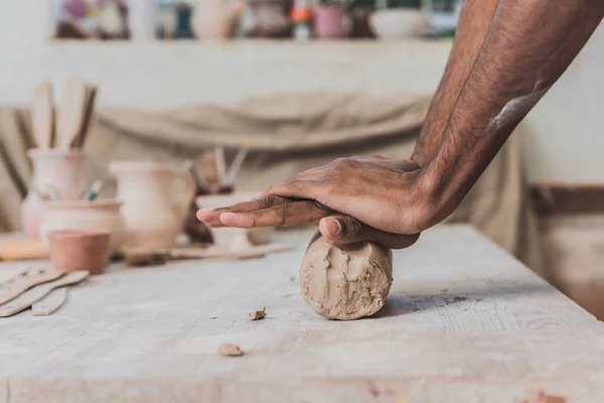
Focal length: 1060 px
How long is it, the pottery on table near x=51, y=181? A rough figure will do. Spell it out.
fourteen centimetres
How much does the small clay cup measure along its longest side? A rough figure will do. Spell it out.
eight centimetres
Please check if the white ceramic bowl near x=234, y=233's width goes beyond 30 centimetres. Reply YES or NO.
NO
